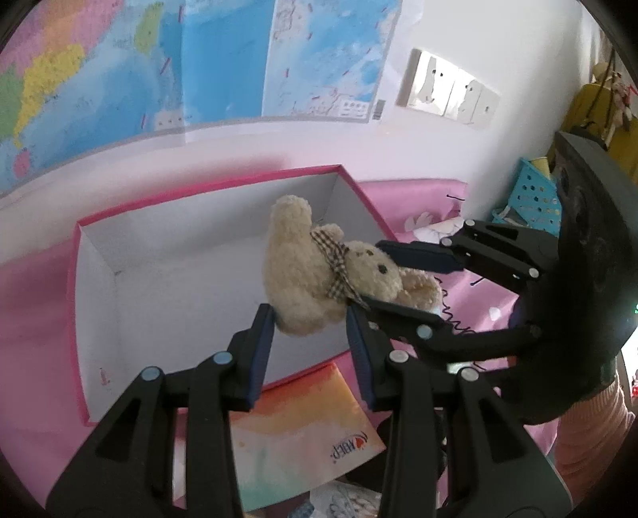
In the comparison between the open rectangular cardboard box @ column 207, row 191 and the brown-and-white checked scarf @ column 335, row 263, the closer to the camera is the brown-and-white checked scarf.
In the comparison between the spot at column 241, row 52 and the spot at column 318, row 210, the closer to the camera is the spot at column 241, row 52.
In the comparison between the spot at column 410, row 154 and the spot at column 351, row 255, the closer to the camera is the spot at column 351, row 255.
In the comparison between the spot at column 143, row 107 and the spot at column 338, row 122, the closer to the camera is the spot at column 143, row 107.
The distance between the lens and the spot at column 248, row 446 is 4.8 inches.
